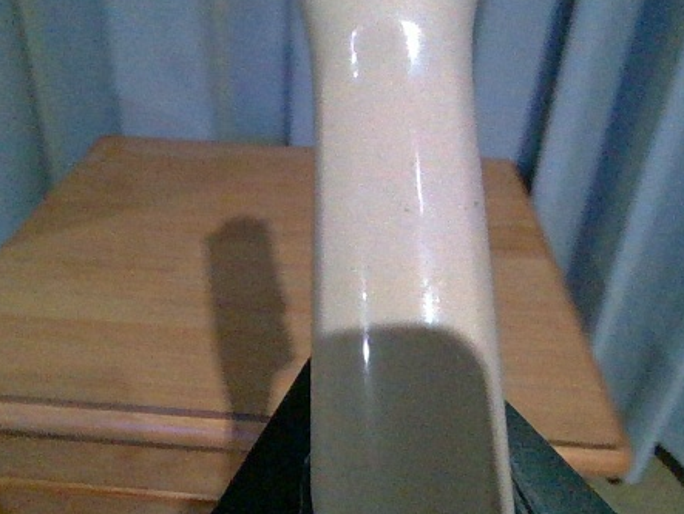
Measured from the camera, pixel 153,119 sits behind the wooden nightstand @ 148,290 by 8 in.
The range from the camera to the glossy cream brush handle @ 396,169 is 3 in.
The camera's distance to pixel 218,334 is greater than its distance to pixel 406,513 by 15 in.
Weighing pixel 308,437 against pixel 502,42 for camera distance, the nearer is pixel 308,437.
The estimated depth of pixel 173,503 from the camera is 17 in.
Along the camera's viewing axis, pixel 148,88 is 27 in out.
